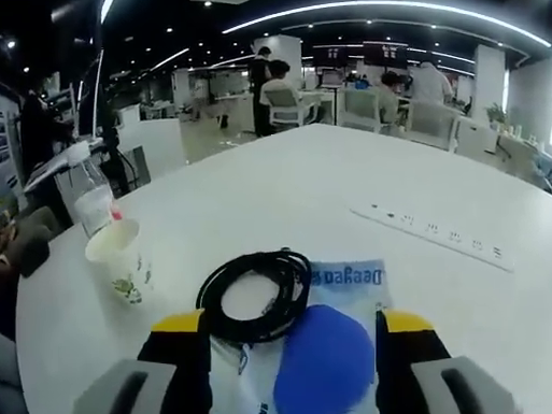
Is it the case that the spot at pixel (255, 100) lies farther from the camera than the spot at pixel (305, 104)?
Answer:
Yes
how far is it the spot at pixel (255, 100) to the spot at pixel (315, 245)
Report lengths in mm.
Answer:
Around 3567 mm.
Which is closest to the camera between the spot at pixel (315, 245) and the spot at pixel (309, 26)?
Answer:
The nearer one is the spot at pixel (315, 245).
